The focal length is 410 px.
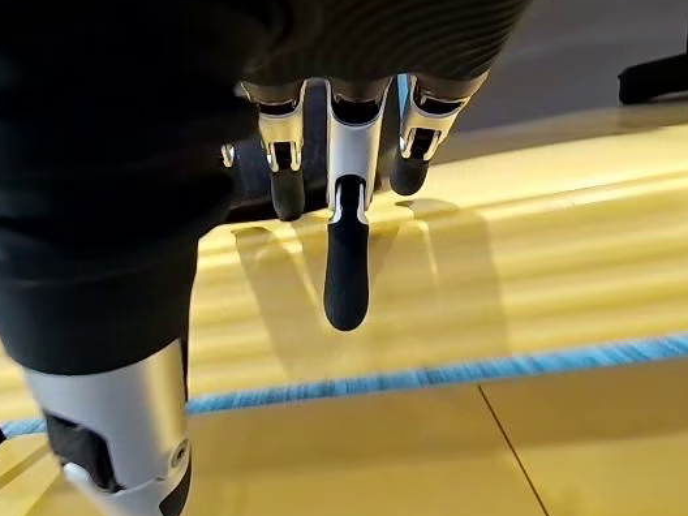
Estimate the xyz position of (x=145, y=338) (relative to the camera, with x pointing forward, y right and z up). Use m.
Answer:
(0.067, -0.033, -0.013)

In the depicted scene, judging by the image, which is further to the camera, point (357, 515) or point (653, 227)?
point (357, 515)

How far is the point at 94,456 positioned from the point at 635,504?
44.5 cm

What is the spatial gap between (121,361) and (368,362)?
9.1 centimetres

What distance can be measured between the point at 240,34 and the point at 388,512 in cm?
45.4

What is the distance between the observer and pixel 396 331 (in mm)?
141

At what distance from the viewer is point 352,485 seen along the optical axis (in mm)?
444

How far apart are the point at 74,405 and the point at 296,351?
0.275ft

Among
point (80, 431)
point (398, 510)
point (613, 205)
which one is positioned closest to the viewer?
point (80, 431)

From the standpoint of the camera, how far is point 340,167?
0.130 m

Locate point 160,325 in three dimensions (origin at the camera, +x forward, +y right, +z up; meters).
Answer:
(0.068, -0.031, -0.011)

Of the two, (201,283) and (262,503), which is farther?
(262,503)

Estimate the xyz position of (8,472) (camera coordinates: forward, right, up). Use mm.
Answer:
(607, -524, -335)

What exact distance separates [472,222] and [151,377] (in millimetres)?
105

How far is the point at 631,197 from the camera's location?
0.130m

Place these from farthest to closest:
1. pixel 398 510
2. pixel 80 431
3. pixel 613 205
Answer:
pixel 398 510 → pixel 613 205 → pixel 80 431

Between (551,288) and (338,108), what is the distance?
8.8 centimetres

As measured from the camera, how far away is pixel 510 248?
13.5 centimetres

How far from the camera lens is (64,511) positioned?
508mm

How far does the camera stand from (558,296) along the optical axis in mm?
137

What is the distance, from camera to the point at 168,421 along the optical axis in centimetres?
7.8

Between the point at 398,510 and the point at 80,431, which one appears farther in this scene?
the point at 398,510

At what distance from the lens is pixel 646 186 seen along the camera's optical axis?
129 millimetres
